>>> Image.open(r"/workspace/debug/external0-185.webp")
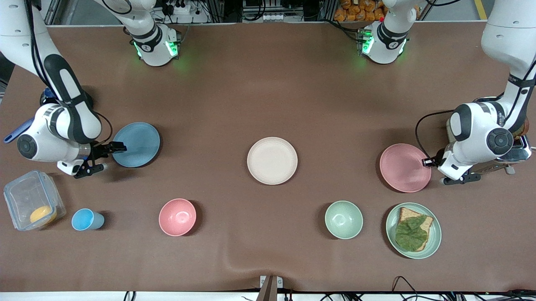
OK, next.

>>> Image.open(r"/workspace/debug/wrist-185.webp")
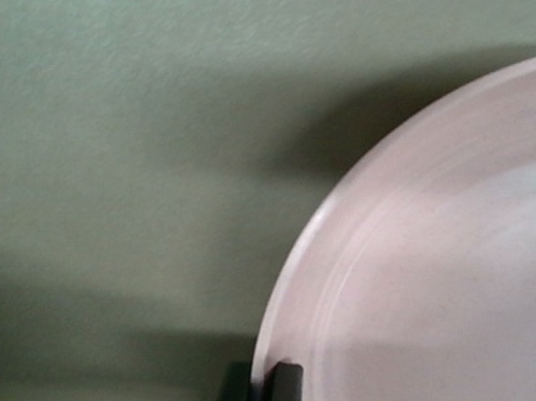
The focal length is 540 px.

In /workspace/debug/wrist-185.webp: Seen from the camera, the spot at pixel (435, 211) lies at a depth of 15.2 cm.
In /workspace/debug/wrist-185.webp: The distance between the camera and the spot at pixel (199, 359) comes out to 17.5 cm.
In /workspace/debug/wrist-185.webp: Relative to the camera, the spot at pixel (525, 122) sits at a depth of 13.9 cm.
